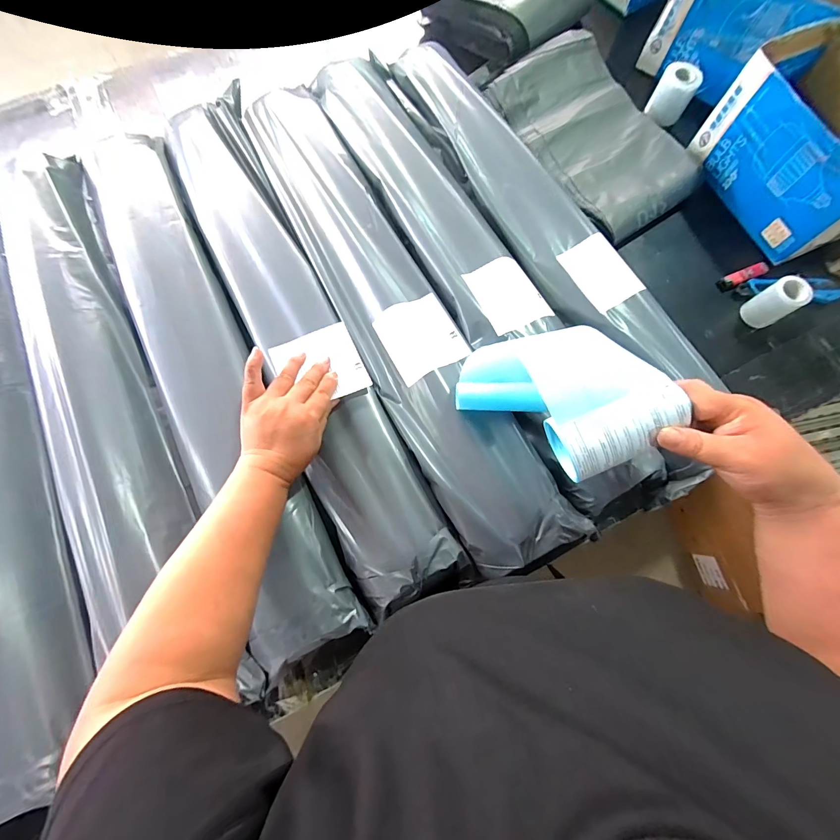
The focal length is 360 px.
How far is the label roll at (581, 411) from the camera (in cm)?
35.6
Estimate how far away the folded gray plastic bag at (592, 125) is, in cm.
64.8
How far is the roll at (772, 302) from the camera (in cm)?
56.0
